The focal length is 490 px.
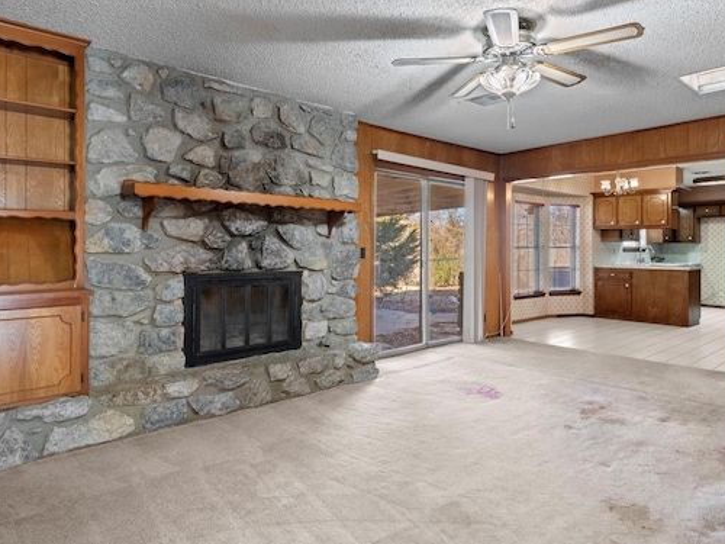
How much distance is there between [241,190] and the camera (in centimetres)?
367

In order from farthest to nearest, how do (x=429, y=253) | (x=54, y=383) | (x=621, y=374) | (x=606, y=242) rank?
(x=606, y=242)
(x=429, y=253)
(x=621, y=374)
(x=54, y=383)

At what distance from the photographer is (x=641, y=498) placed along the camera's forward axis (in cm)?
230

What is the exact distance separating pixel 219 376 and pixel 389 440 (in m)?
1.27

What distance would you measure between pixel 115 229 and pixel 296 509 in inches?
79.7

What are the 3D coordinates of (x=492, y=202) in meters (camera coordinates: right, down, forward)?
(1.66, -0.90, 6.27)

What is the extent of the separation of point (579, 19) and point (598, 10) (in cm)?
11

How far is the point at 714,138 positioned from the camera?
449cm

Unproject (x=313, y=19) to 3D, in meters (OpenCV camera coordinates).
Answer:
(-0.26, -1.36, 2.61)

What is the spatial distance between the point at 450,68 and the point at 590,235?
618 centimetres

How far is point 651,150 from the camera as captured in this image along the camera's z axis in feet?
16.1

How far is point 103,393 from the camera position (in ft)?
9.93

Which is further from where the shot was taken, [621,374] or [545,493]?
[621,374]

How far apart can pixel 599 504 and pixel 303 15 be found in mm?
2779

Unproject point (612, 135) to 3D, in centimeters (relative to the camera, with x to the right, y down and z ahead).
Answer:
(266, -145, 518)

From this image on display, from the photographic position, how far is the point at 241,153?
3.68 metres

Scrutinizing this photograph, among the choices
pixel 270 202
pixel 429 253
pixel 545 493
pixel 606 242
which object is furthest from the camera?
pixel 606 242

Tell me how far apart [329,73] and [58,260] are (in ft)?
7.01

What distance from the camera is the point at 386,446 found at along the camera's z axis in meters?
2.92

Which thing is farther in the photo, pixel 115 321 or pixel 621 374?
pixel 621 374

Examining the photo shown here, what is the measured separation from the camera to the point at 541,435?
10.1 feet

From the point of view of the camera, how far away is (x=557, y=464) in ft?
8.73
